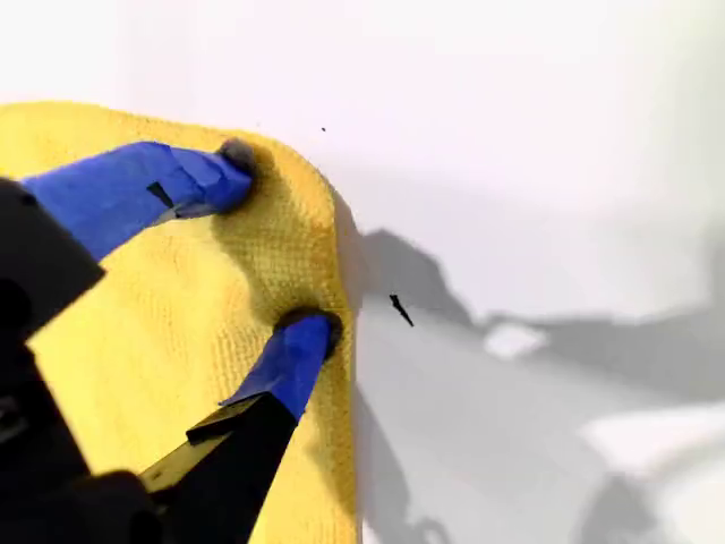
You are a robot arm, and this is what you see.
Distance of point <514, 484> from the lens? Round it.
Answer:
Point <514, 484> appears at a camera distance of 12 centimetres.
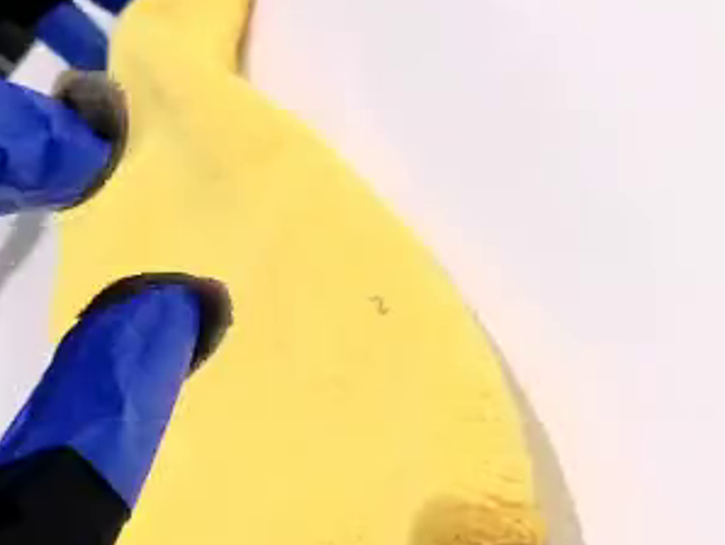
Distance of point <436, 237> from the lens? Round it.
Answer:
Point <436, 237> appears at a camera distance of 24 centimetres.
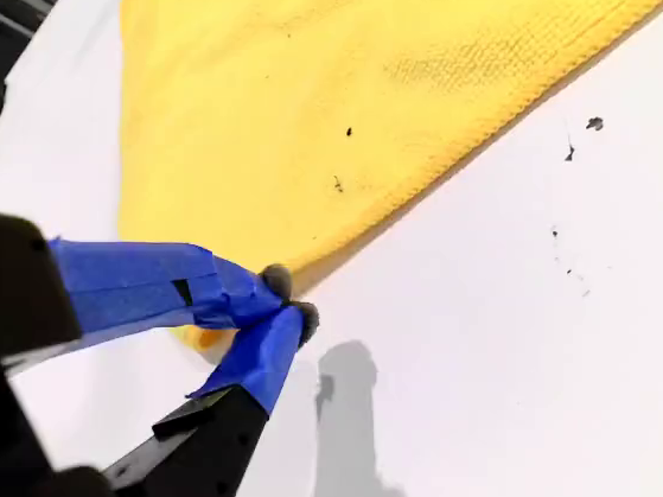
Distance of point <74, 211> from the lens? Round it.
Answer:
Point <74, 211> appears at a camera distance of 37 centimetres.
